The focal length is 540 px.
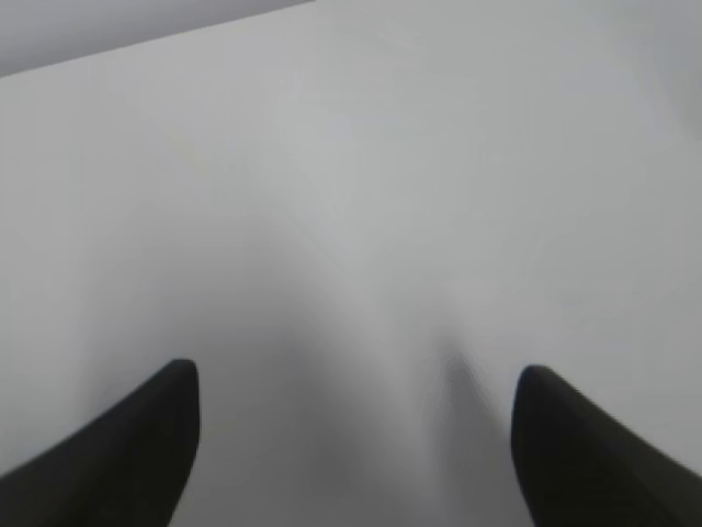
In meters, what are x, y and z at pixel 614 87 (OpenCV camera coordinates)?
(0.113, -0.068, 0.233)

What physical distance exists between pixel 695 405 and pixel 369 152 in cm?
14.1

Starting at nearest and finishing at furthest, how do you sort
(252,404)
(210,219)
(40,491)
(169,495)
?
(40,491), (169,495), (252,404), (210,219)

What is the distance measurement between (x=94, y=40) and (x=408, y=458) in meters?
0.246

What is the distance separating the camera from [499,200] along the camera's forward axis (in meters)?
0.204

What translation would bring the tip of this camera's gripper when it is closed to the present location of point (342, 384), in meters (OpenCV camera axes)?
(-0.005, 0.012, 0.048)

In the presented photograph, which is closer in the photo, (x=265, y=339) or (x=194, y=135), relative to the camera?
(x=265, y=339)

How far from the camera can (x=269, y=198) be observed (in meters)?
0.211

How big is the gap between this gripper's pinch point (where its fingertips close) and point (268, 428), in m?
0.055

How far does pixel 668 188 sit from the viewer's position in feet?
0.663

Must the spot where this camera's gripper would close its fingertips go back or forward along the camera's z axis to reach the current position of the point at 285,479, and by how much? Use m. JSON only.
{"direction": "forward", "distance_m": 0.034}

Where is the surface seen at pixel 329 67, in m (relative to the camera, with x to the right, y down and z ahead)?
(-0.010, -0.082, 0.251)

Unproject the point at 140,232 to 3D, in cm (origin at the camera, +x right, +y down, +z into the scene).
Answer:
(-7.9, -0.5, 20.5)

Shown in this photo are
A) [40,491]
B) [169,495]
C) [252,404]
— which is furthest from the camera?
[252,404]

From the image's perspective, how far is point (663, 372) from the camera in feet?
0.540

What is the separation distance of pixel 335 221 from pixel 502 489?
0.104m

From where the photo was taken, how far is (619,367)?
16.6cm

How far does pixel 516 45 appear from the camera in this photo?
251mm

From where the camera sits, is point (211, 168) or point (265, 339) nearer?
point (265, 339)

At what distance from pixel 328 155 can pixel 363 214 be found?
3.4 cm

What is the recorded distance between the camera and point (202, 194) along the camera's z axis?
213 millimetres

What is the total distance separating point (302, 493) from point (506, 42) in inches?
8.30

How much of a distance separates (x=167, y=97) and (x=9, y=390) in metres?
0.136

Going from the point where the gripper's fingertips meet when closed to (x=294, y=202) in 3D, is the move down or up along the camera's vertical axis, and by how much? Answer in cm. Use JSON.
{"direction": "up", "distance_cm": 4.8}

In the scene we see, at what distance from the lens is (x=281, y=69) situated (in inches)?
9.92

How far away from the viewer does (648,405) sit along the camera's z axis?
0.524 feet

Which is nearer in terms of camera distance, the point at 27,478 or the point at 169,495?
the point at 27,478
